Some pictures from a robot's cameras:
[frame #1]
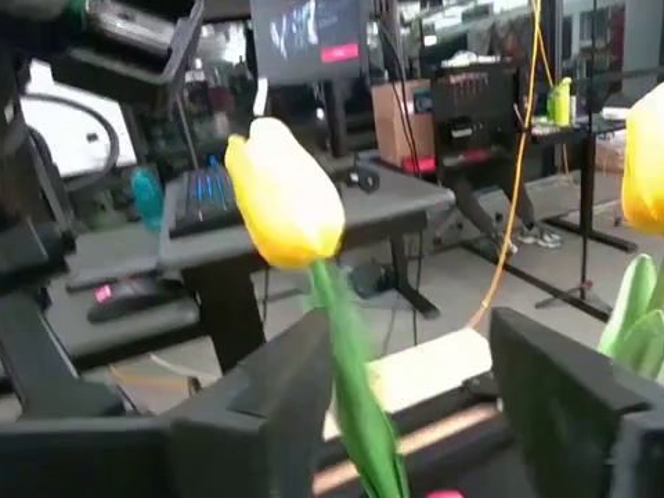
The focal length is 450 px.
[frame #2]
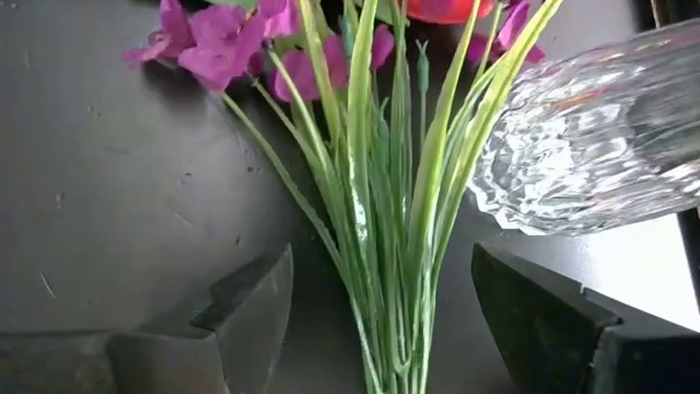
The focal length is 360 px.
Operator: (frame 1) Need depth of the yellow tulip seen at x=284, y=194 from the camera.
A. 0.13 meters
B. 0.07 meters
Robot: A
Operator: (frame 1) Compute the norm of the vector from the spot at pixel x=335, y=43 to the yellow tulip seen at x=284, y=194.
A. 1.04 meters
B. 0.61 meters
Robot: B
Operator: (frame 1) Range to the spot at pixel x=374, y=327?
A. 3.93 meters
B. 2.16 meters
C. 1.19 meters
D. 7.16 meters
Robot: B
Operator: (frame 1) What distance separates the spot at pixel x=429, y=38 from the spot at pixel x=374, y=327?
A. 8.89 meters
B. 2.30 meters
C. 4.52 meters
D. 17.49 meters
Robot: B
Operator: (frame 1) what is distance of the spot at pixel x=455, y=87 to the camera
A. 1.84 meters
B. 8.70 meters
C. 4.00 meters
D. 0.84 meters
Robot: A
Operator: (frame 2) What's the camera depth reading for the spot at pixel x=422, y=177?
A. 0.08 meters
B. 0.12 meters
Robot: B
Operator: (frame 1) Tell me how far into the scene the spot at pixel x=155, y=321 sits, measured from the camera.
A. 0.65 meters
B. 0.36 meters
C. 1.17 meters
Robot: A
